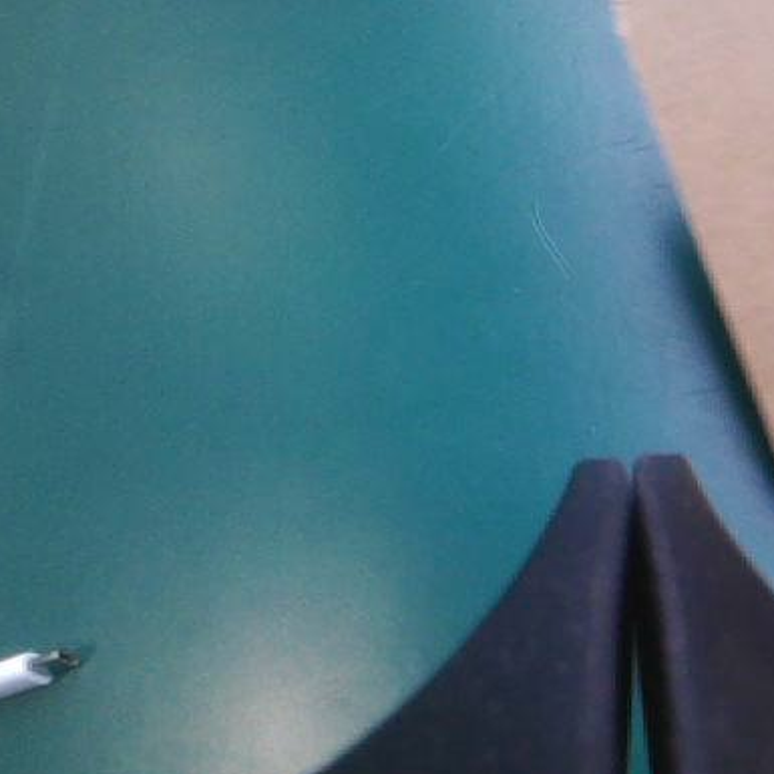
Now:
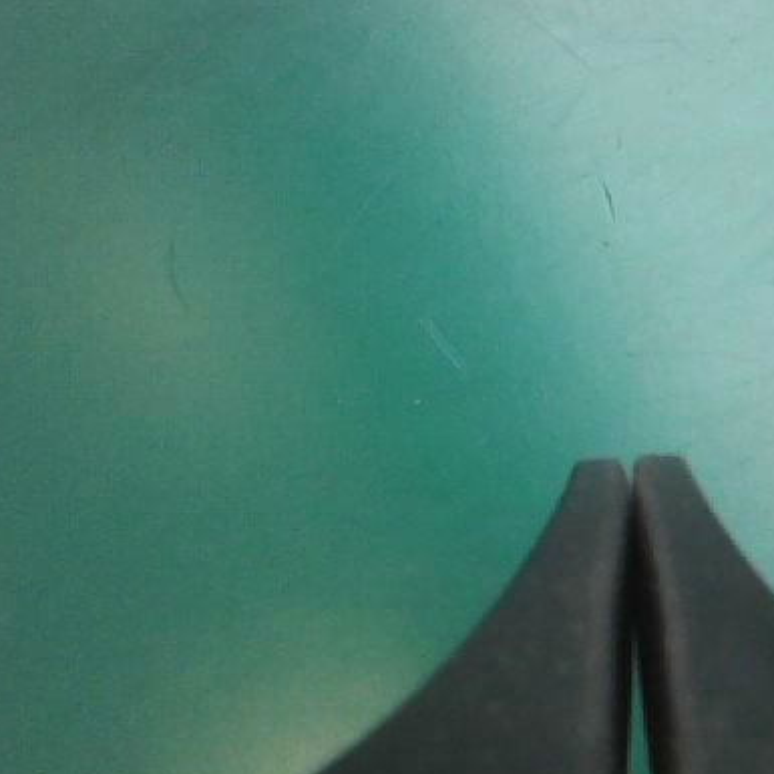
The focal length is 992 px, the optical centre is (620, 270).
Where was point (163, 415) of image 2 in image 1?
[272, 263]
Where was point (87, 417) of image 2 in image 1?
[198, 252]
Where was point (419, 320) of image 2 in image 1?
[528, 215]
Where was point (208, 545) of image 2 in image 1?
[302, 392]
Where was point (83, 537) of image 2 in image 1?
[183, 364]
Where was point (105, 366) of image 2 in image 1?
[220, 207]
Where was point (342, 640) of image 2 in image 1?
[419, 500]
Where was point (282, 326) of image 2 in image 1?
[395, 198]
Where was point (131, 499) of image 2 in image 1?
[233, 337]
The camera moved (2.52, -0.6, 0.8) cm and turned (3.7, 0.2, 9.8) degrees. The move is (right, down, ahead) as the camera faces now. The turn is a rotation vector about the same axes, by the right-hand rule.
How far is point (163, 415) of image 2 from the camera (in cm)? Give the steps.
Match in image 1: (272, 263)
Lens distortion: small
With the camera's turn undone = (272, 263) rotated by (-3.7, -0.2, -9.8) degrees = (276, 387)
Shift in x = 276 − 163 = 113 px
Pixels from centre = 276 − 620 = -344 px
Depth = (focal length × move right − pixels from centre × move ahead) ÷ shift = (992 × 2.52 − (-344) × 0.8) ÷ 113 = (2499.84 − (-275.2)) ÷ 113 = 2775.04 ÷ 113 = 24.6 cm
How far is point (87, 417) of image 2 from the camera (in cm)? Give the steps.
Match in image 1: (198, 252)
Lens distortion: small
With the camera's turn undone = (198, 252) rotated by (-3.7, -0.2, -9.8) degrees = (201, 389)
Shift in x = 201 − 87 = 114 px
Pixels from centre = 201 − 620 = -419 px
Depth = (focal length × move right − pixels from centre × move ahead) ÷ shift = (992 × 2.52 − (-419) × 0.8) ÷ 114 = (2499.84 − (-335.2)) ÷ 114 = 2835.04 ÷ 114 = 24.9 cm
